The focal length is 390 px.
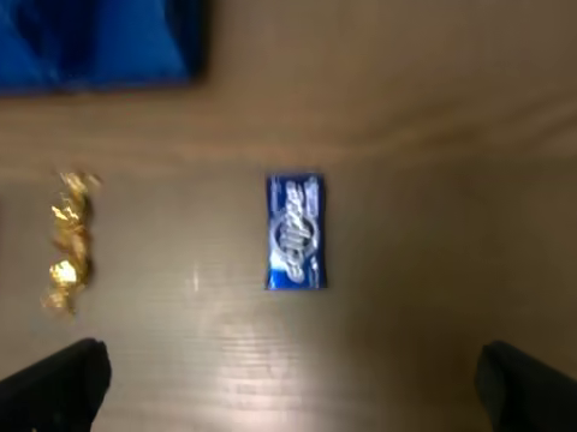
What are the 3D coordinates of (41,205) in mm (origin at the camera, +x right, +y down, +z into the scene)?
(-187, -8, 300)

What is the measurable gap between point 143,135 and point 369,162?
0.173 meters

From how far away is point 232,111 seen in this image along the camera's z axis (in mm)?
304

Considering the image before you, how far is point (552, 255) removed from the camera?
26.7 cm

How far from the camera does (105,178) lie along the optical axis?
301 mm

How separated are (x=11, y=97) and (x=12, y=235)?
4.48 inches

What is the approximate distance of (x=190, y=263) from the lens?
0.928 ft

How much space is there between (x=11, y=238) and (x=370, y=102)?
0.288 metres

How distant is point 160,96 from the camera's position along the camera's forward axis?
1.020 feet

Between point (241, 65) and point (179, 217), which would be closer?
point (179, 217)

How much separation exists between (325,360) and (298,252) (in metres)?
0.076

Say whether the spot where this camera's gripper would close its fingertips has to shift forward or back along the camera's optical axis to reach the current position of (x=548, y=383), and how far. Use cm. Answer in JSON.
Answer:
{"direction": "back", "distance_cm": 2.6}

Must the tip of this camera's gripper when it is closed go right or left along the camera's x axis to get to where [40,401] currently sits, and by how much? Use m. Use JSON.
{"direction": "left", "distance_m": 0.048}

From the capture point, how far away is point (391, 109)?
29.5cm

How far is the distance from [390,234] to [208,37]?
0.694ft

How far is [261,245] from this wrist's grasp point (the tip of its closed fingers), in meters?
0.184

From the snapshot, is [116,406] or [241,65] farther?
[241,65]

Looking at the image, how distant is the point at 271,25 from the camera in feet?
1.037

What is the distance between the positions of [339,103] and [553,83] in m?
0.161

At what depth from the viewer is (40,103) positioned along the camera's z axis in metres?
0.317

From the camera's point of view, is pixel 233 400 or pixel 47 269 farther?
pixel 47 269

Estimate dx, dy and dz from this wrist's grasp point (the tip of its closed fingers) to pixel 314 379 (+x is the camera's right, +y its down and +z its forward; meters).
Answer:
(0.015, 0.079, 0.163)

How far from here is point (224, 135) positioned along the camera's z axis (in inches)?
11.84

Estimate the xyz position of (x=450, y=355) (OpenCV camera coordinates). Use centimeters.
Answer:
(10.8, 9.4, 25.9)

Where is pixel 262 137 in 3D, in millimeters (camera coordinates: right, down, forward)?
(-19, -59, 298)
